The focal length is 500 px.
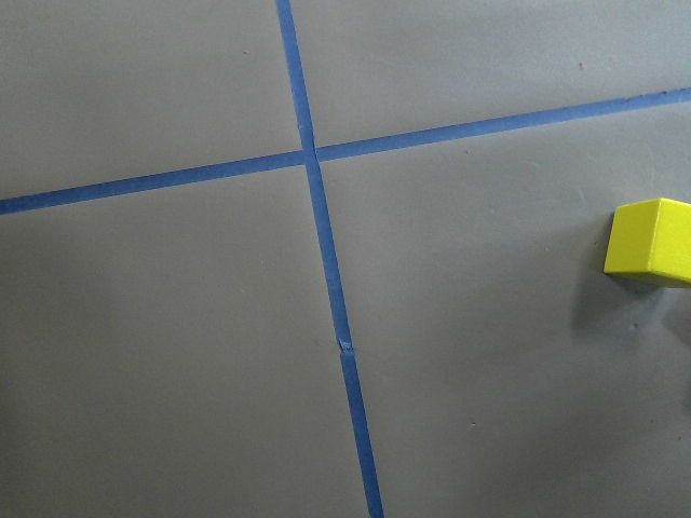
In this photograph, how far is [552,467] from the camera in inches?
13.84

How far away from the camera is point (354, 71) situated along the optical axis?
1.163ft

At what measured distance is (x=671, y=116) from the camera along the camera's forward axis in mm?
369

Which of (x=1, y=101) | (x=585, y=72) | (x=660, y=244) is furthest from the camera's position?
(x=585, y=72)

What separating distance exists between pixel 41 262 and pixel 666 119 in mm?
453

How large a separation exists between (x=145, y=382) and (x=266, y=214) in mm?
139

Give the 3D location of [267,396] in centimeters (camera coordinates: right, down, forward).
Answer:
(-5.3, 9.1, 34.0)

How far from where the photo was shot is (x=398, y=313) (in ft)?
1.145

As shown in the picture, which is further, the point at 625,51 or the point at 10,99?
the point at 625,51

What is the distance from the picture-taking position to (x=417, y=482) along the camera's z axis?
34.5 centimetres

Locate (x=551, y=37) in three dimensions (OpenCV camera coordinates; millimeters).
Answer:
(150, -164, 365)

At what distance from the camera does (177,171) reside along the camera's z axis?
34.3 centimetres

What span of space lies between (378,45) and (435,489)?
1.026 ft

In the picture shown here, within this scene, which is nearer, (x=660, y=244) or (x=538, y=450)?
(x=660, y=244)

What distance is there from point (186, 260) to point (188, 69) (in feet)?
0.433

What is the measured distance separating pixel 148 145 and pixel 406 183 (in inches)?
7.05

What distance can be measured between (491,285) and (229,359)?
0.189m

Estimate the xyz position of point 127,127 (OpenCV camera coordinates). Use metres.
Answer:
(-0.148, -0.091, 0.342)

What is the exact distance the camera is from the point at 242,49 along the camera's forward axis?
350 mm

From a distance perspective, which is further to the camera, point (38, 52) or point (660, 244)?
point (38, 52)

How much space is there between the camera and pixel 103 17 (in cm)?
34.4

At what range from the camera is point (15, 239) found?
1.094 ft

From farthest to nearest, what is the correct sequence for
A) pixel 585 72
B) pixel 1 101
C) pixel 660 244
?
1. pixel 585 72
2. pixel 1 101
3. pixel 660 244
